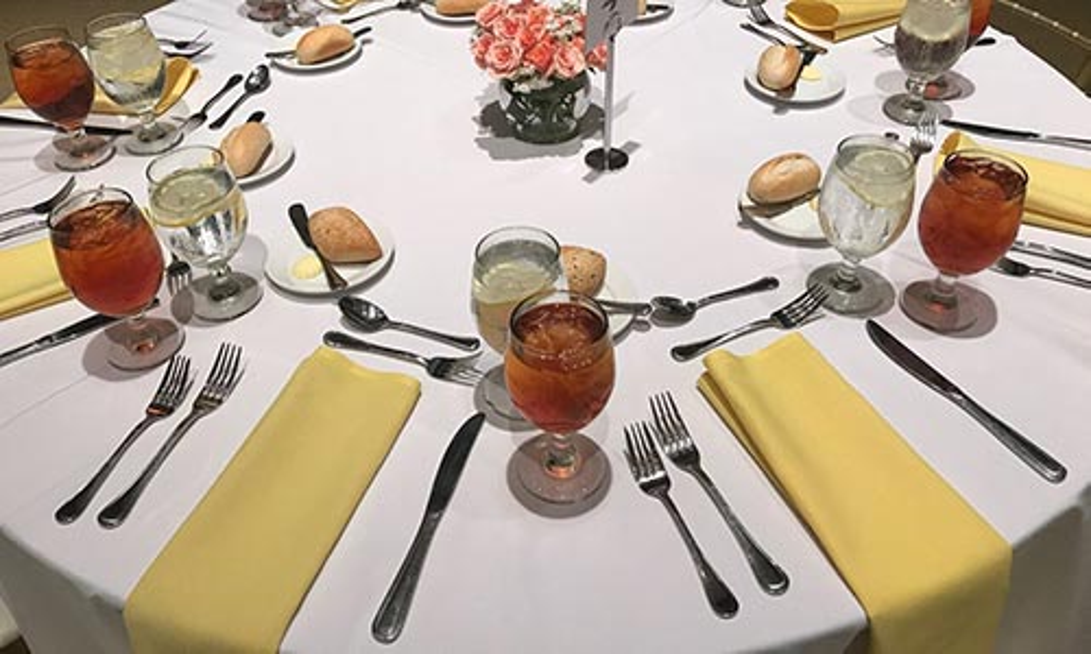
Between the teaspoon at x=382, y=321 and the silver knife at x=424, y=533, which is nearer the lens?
The silver knife
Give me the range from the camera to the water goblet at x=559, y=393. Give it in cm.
About 111.3cm
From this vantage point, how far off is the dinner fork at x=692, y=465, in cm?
About 117.8cm
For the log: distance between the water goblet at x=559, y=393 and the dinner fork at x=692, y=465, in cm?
About 13.4cm
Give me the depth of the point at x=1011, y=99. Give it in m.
About 1.638m
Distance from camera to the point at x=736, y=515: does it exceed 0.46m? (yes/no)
Yes
